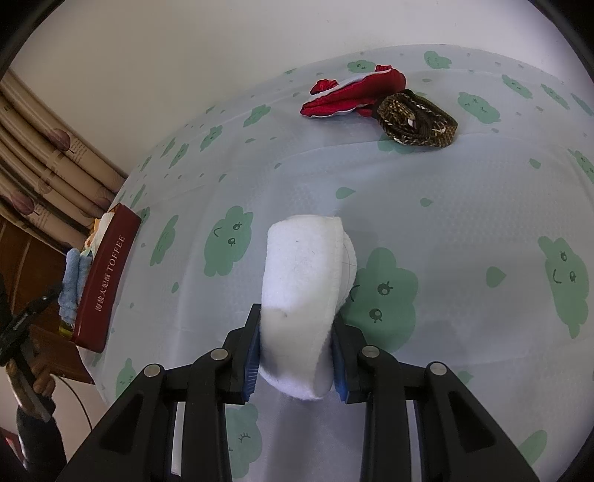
Operator: Give the depth of point (113,304) relative to the camera. [cm] Roughly is fine.
Robot: Around 24 cm
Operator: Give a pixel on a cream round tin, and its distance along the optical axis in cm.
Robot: Can't see any cream round tin
Operator: The red cloth at (352,96) and point (226,307): distance? [cm] Roughly is fine.
Robot: Around 22 cm
Operator: Estimate depth: point (369,232). [cm] Roughly is fine.
Robot: Around 14 cm
